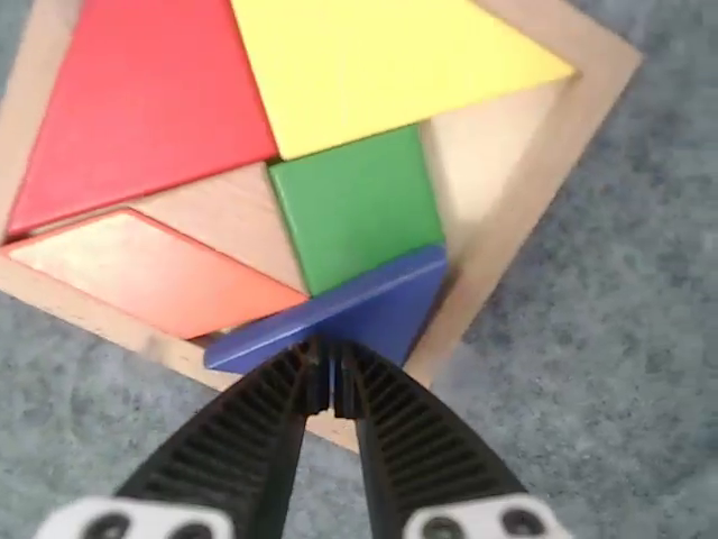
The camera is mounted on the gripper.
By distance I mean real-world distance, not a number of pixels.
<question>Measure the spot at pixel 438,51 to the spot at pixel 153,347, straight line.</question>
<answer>My estimate is 10.2 cm.</answer>
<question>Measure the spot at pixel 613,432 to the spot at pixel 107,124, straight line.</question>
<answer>My estimate is 16.0 cm.</answer>
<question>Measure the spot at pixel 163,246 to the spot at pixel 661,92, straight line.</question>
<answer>My estimate is 12.7 cm.</answer>
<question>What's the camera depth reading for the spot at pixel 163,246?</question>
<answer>Somewhere near 12.5 cm.</answer>
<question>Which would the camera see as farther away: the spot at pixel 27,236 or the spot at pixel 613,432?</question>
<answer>The spot at pixel 613,432 is further away.</answer>
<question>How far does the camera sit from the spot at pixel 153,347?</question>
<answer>13.5 cm.</answer>
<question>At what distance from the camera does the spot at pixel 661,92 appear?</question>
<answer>Estimated at 12.5 cm.</answer>
